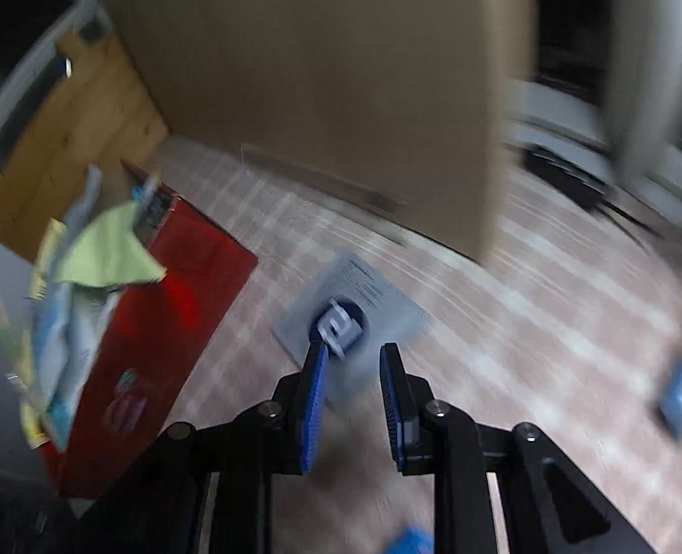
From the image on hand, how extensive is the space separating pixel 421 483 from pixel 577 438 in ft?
0.287

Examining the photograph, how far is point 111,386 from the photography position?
0.512ft

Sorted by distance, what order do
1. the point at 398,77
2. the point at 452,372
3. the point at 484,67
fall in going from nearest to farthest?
1. the point at 484,67
2. the point at 398,77
3. the point at 452,372

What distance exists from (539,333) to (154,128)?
65.9 cm

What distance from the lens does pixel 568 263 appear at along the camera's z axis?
0.144 metres

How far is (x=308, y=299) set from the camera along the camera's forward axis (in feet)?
0.672

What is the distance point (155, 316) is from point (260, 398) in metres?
0.090

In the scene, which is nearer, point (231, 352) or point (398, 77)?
point (398, 77)

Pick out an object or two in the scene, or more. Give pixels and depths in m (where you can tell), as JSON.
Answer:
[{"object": "checked cloth", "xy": [524, 362], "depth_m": 0.135}, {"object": "green cloth", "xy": [105, 254]}, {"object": "red box", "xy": [164, 318], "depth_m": 0.181}, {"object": "grey sachet", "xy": [352, 308], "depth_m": 0.186}]

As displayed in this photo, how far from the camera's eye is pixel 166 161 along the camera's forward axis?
1.527ft

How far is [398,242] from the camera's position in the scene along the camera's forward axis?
0.197 m

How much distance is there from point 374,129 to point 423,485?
0.636 feet

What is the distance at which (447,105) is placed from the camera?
107mm

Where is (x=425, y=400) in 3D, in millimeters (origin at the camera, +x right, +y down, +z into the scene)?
(25, 37, 83)

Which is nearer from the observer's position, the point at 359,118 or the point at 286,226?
the point at 359,118

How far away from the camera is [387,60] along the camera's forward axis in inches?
4.24

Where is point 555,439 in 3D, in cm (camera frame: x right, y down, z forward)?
(11.0, 8.5, 11.0)

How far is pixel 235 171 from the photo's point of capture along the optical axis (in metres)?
0.321
